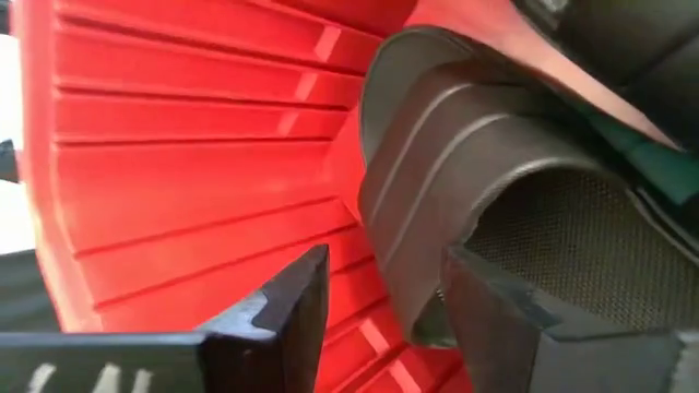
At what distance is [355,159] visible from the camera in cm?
28.7

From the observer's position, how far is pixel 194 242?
0.677 feet

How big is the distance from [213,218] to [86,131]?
8.1 cm

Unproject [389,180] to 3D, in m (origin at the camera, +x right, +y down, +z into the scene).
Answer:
(0.014, -0.007, 0.155)

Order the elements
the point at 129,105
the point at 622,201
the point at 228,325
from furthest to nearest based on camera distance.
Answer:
the point at 129,105 → the point at 622,201 → the point at 228,325

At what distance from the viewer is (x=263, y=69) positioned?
202mm

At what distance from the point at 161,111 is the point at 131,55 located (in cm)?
3.5

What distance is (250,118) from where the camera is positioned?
22.3 cm

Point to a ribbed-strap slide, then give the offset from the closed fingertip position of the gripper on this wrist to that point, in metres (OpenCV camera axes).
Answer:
[470, 164], offset (0.025, -0.029, 0.003)

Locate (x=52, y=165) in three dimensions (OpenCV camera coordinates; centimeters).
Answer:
(-14.8, -1.6, 16.9)

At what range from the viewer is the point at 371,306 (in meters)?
0.240

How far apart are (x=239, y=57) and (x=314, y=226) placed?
5.00 inches

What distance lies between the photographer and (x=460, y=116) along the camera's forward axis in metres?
0.122

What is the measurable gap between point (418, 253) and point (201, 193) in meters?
0.154

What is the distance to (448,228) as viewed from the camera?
0.384 feet

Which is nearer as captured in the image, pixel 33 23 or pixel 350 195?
pixel 33 23

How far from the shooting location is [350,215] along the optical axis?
0.291 meters
